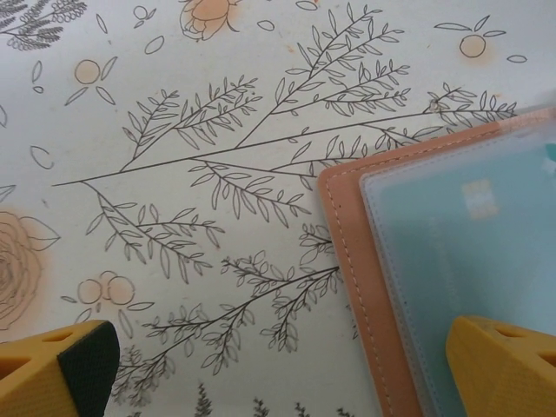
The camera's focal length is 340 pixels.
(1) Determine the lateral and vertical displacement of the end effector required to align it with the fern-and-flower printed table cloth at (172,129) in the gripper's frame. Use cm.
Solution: 3.7 centimetres to the left, 4.6 centimetres up
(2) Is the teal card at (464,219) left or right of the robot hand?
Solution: right
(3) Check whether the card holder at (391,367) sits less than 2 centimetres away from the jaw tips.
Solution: no
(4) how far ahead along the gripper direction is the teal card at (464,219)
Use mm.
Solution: about 19 millimetres
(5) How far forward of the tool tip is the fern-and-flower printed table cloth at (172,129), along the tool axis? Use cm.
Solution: about 4.6 centimetres
